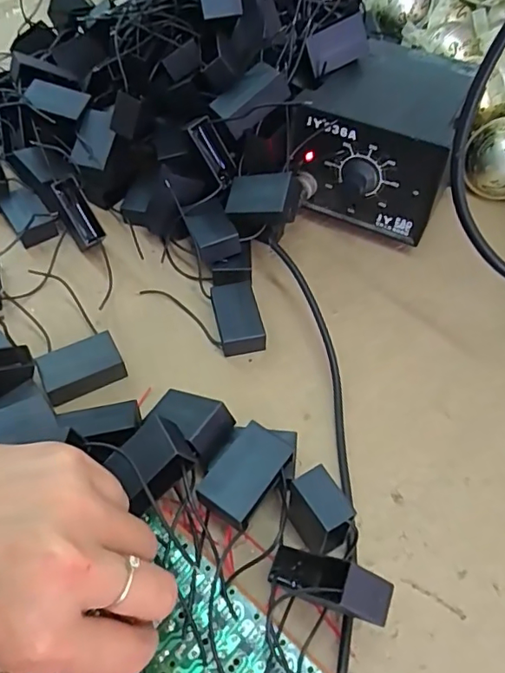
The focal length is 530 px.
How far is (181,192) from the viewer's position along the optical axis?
1.245 feet

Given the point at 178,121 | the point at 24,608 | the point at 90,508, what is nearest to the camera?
the point at 24,608

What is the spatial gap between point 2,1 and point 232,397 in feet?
2.09

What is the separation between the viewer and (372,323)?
1.205 ft

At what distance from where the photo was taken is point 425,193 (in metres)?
0.36

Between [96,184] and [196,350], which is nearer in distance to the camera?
[196,350]

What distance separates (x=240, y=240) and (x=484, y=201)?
218mm

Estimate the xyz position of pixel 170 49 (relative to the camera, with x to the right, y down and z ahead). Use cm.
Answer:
(-6.0, -21.2, 38.9)

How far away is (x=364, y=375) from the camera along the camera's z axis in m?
0.34

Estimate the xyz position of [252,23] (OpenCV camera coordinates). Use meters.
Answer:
(0.000, -0.232, 0.391)

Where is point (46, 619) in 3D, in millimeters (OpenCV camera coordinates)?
(-64, 88, 163)

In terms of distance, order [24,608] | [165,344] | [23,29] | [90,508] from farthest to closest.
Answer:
[23,29] → [165,344] → [90,508] → [24,608]

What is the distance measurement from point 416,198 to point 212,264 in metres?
0.15

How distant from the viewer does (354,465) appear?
1.008 feet

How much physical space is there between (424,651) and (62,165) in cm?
39.1

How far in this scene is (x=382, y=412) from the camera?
0.33 meters

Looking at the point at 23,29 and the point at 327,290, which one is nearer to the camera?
the point at 327,290

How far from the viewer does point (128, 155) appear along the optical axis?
0.41 meters

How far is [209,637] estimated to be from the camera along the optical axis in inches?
9.57

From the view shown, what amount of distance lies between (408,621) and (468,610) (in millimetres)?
31

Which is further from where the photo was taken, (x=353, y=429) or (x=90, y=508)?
(x=353, y=429)

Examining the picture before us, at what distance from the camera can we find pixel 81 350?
12.98 inches

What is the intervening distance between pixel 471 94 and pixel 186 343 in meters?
0.22
